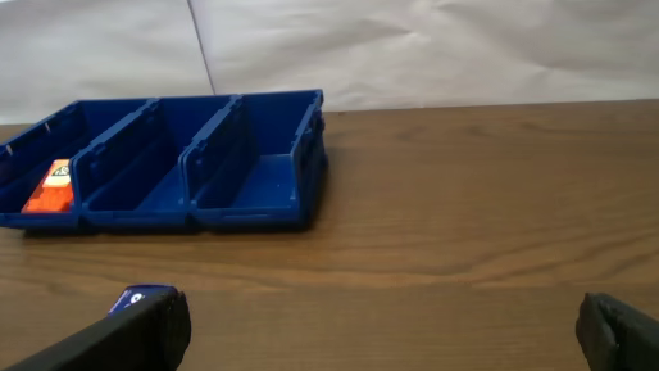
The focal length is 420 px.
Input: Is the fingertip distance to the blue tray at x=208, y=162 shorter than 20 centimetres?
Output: No.
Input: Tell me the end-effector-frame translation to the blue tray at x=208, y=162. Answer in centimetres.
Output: Left: 16.9 centimetres, down: 10.5 centimetres, forward: 26.1 centimetres.
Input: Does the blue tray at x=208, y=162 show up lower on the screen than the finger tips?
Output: No.
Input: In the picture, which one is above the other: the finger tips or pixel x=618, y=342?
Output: The finger tips.
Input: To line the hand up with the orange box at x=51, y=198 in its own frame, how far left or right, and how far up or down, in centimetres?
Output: Left: 31.9 centimetres, down: 13.8 centimetres.
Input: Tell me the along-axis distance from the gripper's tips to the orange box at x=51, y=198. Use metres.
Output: 0.249 metres.
